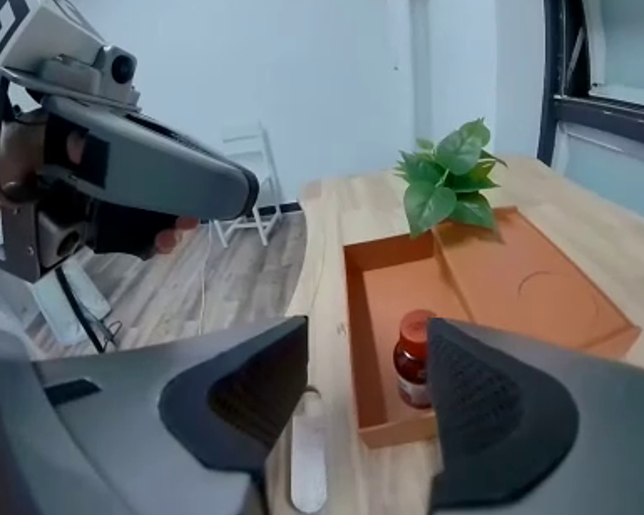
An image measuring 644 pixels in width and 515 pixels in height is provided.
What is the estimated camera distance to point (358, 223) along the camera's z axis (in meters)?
0.514

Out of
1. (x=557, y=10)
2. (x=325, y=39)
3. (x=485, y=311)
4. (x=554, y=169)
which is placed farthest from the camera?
(x=325, y=39)

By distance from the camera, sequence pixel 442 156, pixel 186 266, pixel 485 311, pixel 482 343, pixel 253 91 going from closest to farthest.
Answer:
pixel 482 343 < pixel 485 311 < pixel 442 156 < pixel 253 91 < pixel 186 266

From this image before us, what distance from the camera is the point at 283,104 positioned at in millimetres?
1692

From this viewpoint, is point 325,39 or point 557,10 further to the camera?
point 325,39

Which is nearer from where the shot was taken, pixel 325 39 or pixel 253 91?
pixel 325 39

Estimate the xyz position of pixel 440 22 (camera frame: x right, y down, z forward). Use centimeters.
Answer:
(62.0, -125.0, 88.8)

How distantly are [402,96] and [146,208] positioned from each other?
1613 millimetres

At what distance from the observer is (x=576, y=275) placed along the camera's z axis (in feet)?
0.642

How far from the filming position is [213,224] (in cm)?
235.4

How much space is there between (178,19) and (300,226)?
194.8 cm

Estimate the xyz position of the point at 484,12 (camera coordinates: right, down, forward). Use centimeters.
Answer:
(60.5, -91.0, 54.6)

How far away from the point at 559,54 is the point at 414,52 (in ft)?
2.880

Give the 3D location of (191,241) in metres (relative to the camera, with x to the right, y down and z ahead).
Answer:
(-1.149, -0.104, 2.164)

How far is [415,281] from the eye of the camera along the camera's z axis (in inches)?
13.69

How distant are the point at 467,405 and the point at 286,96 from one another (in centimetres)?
203.5

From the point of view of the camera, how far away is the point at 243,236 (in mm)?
2087

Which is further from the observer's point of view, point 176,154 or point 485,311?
point 485,311

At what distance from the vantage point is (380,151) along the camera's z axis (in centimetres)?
187.8

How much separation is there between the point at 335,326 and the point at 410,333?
0.163 m

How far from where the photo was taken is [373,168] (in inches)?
77.43

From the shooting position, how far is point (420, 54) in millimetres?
1147

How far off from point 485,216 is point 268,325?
28.7 cm
